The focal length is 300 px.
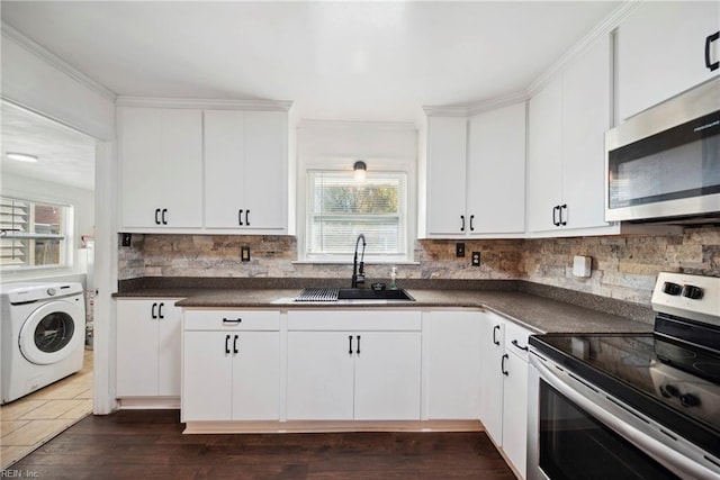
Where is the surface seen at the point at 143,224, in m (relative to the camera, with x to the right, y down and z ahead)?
(-1.65, -0.12, 2.32)

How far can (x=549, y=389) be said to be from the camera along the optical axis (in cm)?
126

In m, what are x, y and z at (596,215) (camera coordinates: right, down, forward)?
(1.17, -0.12, 1.50)

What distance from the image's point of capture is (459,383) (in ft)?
6.73

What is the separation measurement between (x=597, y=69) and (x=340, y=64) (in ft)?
4.44

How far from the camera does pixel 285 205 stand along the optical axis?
234 cm

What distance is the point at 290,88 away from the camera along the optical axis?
212 cm

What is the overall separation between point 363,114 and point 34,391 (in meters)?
3.77

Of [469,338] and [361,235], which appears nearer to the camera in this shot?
[469,338]

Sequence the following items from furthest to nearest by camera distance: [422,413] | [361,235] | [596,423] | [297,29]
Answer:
[361,235] > [422,413] > [297,29] > [596,423]

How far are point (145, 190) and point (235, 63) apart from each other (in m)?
1.22

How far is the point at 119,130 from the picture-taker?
2.30m

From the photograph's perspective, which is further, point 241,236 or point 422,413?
point 241,236

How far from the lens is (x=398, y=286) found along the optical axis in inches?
104

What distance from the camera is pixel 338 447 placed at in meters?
1.93

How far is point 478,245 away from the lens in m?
2.65

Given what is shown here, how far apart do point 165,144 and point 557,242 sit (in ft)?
9.91

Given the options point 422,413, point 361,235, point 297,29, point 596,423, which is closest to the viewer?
point 596,423

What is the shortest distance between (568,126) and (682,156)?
2.46ft

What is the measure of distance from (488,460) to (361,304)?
120 cm

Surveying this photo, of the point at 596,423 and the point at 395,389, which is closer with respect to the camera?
the point at 596,423

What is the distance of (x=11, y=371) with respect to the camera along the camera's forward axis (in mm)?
2504

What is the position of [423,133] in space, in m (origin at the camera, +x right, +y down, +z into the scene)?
(0.53, -0.89, 2.53)
